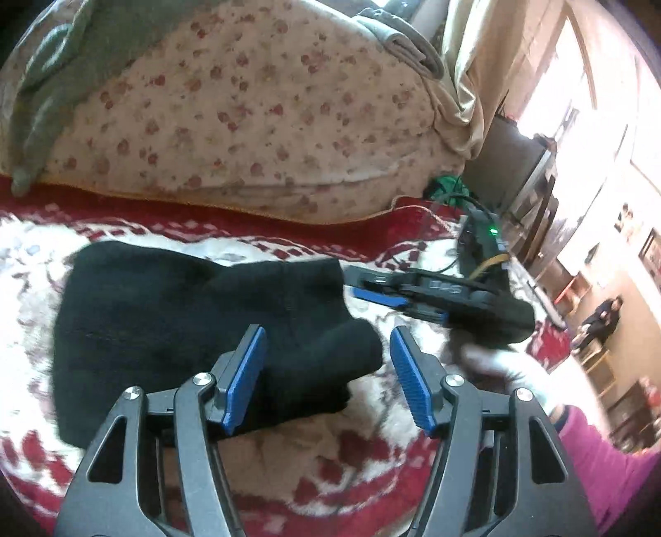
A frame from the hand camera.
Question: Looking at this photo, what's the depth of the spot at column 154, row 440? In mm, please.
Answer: 56

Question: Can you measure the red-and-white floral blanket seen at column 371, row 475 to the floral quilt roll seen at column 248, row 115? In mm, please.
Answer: 565

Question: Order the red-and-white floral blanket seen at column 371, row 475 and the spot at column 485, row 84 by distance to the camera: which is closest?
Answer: red-and-white floral blanket seen at column 371, row 475

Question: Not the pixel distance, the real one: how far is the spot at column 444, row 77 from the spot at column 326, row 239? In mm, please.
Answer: 705

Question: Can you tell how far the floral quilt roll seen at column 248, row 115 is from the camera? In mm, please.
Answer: 408

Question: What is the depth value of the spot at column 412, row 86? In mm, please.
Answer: 536

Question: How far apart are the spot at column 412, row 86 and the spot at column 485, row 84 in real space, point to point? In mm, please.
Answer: 363

